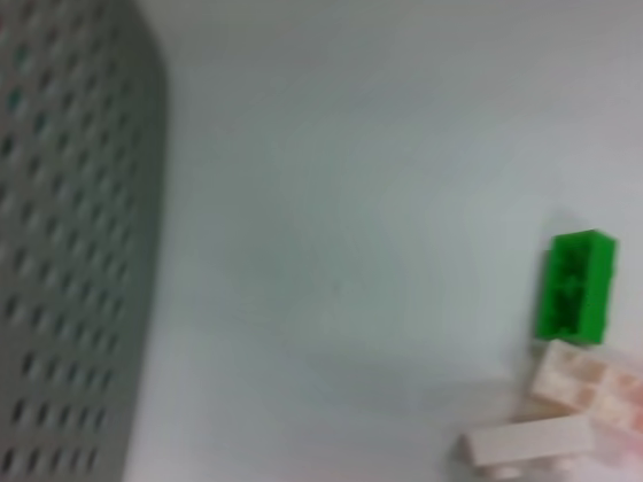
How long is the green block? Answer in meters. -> Approx. 0.032m
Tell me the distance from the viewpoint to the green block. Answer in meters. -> Approx. 0.200m
